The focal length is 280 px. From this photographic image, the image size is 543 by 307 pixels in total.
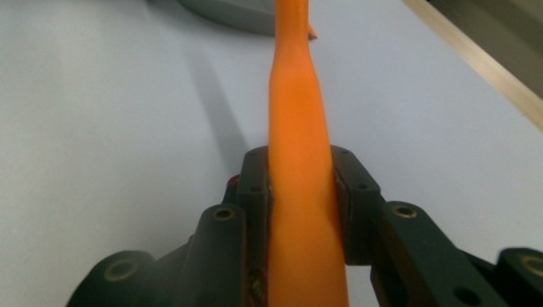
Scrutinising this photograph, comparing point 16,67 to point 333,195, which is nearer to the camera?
point 333,195

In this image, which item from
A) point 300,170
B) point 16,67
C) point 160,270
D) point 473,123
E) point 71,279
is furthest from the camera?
point 473,123

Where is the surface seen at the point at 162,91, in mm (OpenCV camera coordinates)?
(-77, -44, 197)

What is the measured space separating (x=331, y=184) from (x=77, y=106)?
17.3 cm

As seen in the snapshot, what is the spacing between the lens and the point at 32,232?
0.425 feet

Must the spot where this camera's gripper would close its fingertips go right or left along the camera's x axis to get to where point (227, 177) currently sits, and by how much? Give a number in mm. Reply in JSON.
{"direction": "left", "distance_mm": 35}

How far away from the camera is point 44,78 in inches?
7.25

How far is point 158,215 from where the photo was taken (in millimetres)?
145

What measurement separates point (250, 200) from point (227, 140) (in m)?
0.112

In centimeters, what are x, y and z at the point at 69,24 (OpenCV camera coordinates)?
(-16.0, -10.2, 22.0)

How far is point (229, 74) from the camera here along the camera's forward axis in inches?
8.69

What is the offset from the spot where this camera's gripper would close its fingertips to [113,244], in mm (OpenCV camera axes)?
(-84, 38, 20)

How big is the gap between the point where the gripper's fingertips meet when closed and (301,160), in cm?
3.1

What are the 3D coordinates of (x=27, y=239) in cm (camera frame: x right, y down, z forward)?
(-11.2, 4.0, 12.7)

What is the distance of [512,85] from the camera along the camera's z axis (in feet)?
1.096

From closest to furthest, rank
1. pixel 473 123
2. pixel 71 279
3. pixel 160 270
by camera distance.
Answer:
pixel 160 270, pixel 71 279, pixel 473 123

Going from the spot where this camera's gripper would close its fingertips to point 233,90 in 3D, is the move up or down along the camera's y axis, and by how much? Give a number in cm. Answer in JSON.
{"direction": "up", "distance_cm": 5.4}

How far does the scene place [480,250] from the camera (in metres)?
0.170

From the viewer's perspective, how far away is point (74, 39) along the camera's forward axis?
0.212 metres

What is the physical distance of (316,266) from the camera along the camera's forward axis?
0.070 m

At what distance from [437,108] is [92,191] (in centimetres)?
26.9

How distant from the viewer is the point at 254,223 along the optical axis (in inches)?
2.99

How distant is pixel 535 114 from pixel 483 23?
1.212m

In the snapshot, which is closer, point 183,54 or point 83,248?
point 83,248

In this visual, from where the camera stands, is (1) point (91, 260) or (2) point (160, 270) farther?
(1) point (91, 260)

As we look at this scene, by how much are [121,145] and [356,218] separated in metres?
0.146

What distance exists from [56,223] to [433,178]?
228 millimetres
